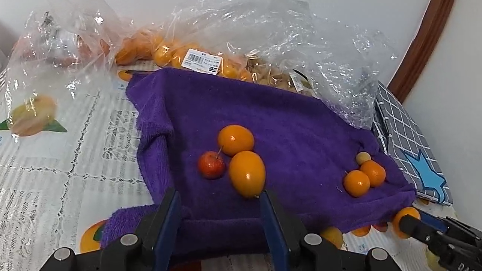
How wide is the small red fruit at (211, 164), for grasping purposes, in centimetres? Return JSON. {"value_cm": 2.4}
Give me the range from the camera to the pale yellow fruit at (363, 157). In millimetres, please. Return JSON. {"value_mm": 292}
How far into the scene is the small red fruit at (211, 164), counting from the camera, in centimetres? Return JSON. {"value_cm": 19.3}
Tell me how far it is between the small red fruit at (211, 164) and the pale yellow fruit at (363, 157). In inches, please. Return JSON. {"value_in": 9.3}
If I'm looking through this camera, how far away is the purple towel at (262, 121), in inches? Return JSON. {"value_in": 12.2}
